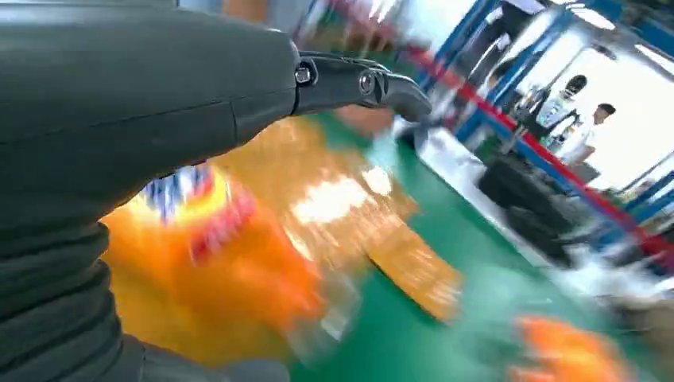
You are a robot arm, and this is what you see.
For the spot at (341,305) versus the spot at (448,291), closer to the camera is the spot at (341,305).
For the spot at (242,325) versus the spot at (269,196), closer to the camera is the spot at (242,325).
A straight line from the spot at (269,196) to the spot at (340,264) would be 11 centimeters long.
The spot at (340,264) sits 35 centimeters from the camera.
The distance from the camera to the spot at (279,200) is 38 centimeters.
The distance from the camera to the spot at (351,290) comes out to 33 centimeters.
